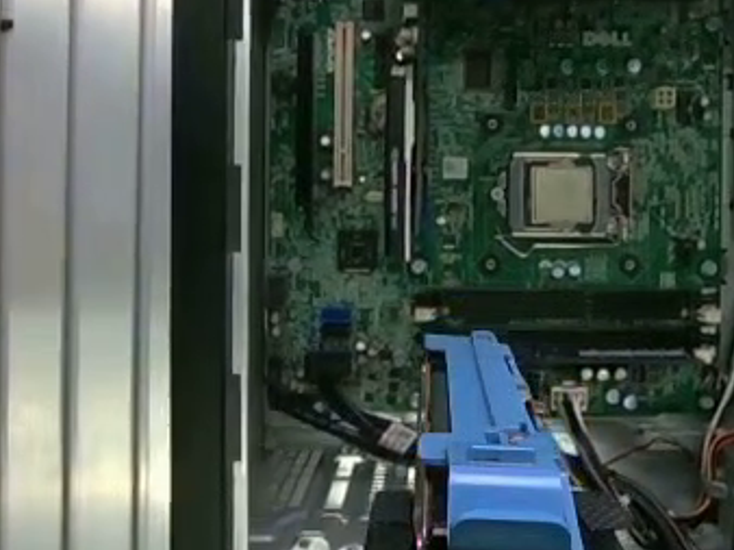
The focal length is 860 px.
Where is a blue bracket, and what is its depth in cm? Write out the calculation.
Location: (513, 514)
Edge pixels: (448, 528), (576, 516)
Size in the image = sqrt((576 - 448)^2 + (528 - 516)^2) = 129 px
Real size ≈ 1.9 cm
Depth = focal length * real size / size in the image = 860 * 1.9 / 129 = 12.7 cm
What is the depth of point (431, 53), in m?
0.464
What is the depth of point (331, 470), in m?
0.423
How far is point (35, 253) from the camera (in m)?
0.484
